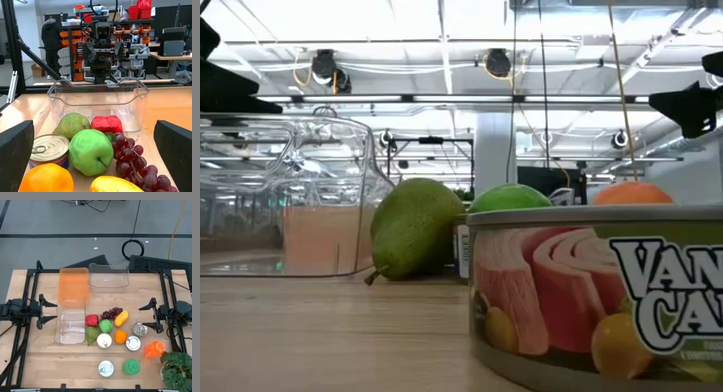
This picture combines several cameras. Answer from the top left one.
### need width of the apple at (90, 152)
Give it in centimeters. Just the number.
7.6

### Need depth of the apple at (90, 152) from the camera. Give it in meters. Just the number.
0.275

